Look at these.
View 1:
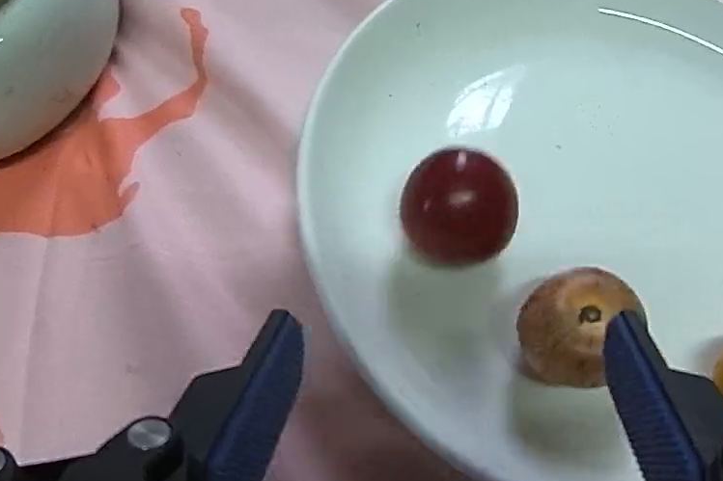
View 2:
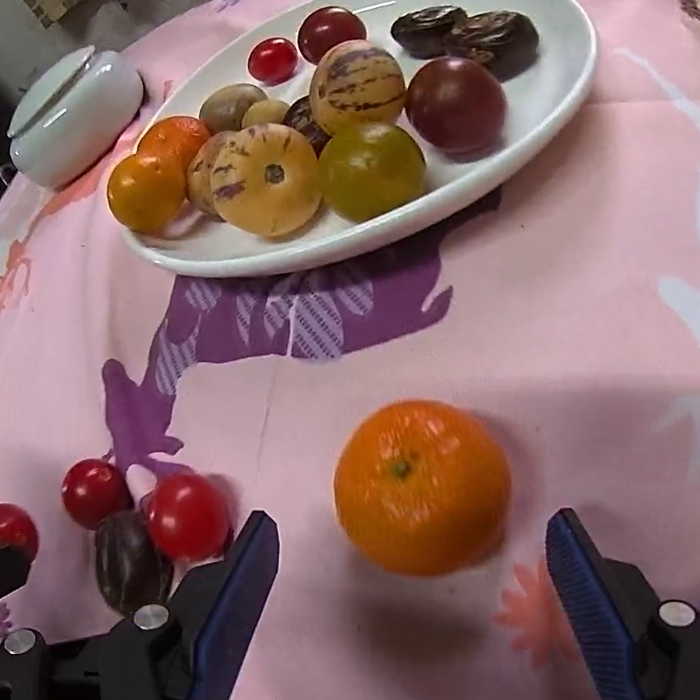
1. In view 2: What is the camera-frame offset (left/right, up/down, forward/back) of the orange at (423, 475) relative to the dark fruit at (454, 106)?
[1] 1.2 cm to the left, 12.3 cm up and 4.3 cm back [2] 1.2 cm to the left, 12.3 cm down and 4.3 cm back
2
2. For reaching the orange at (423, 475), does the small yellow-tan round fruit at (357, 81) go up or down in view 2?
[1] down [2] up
1
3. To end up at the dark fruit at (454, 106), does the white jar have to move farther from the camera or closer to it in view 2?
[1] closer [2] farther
1
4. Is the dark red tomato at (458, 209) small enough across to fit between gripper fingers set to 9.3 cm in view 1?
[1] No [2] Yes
2
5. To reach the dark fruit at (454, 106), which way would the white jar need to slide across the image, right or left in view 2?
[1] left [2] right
2
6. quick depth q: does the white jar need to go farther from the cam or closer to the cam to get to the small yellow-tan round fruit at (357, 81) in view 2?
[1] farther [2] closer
2
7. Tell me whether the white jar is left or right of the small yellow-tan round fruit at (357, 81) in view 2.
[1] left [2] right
1
